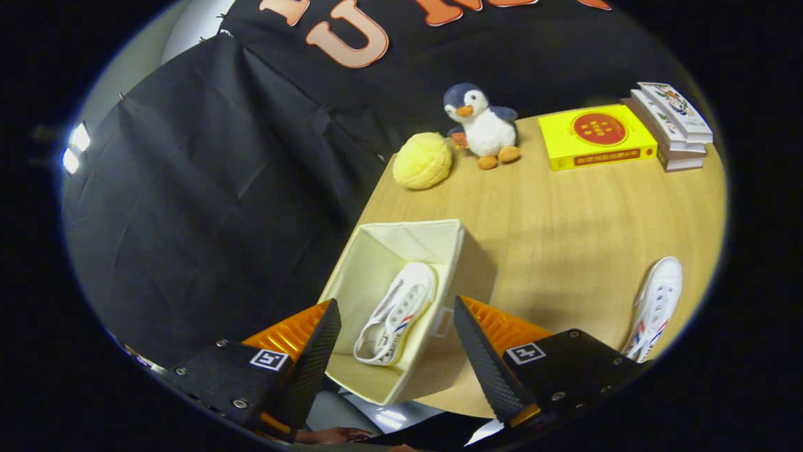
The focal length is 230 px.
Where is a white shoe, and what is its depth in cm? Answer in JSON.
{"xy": [408, 298], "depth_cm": 35.0}
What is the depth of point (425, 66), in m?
0.567
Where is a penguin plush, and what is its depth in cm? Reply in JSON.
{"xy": [486, 120], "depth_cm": 42.0}
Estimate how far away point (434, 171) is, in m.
0.513
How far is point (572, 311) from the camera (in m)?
0.208
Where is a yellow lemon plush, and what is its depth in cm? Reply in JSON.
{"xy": [423, 158], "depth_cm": 50.8}
